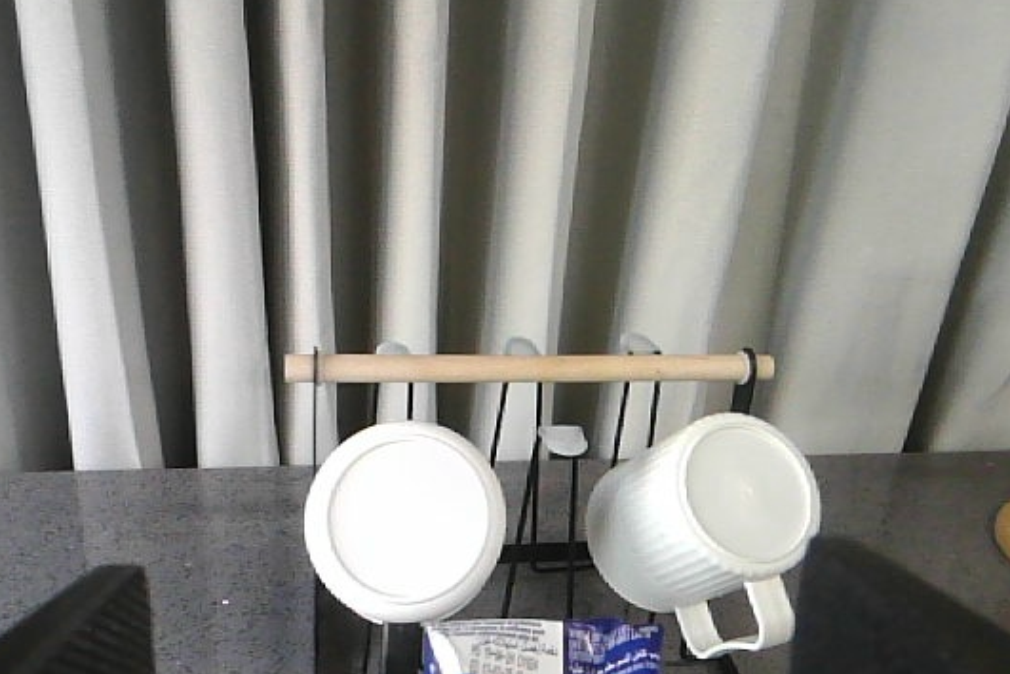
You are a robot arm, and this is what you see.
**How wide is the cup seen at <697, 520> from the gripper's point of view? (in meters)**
~0.109 m

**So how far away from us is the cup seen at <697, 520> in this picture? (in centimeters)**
~40.7 cm

